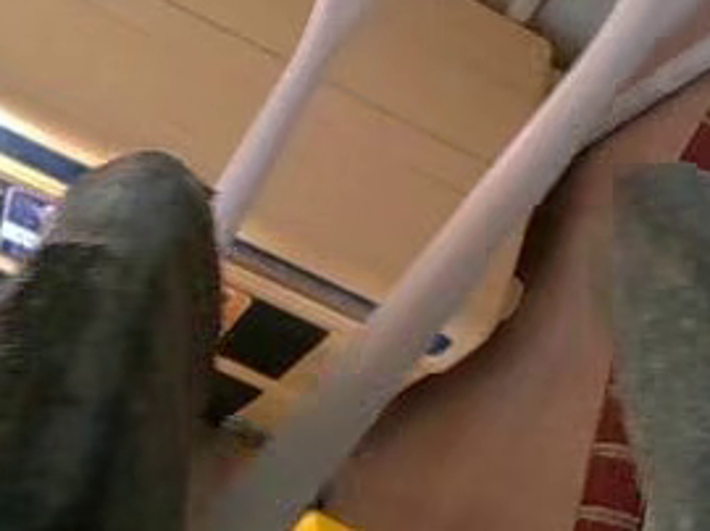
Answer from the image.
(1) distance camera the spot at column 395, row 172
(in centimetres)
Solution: 38.0 centimeters.
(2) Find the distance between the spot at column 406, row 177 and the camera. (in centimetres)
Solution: 38.0 centimeters.
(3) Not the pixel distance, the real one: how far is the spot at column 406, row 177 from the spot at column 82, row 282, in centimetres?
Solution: 31.1 centimeters.
